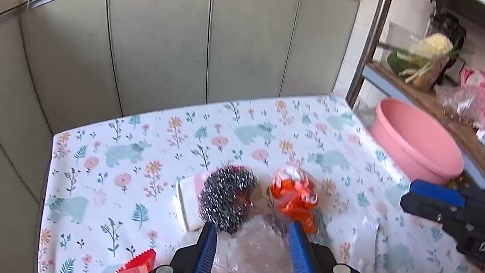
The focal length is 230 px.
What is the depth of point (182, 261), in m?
0.08
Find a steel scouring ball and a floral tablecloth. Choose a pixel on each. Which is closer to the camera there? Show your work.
Steel scouring ball: pixel (227, 197), depth ~ 18.2 cm
Floral tablecloth: pixel (150, 147), depth ~ 28.9 cm
Comparison: 18.2 < 28.9
Closer to the camera: steel scouring ball
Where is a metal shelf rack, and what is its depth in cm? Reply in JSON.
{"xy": [381, 10], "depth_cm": 49.7}
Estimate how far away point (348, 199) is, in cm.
27.9
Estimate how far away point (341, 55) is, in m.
1.14
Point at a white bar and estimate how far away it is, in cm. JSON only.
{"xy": [190, 203], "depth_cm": 21.5}
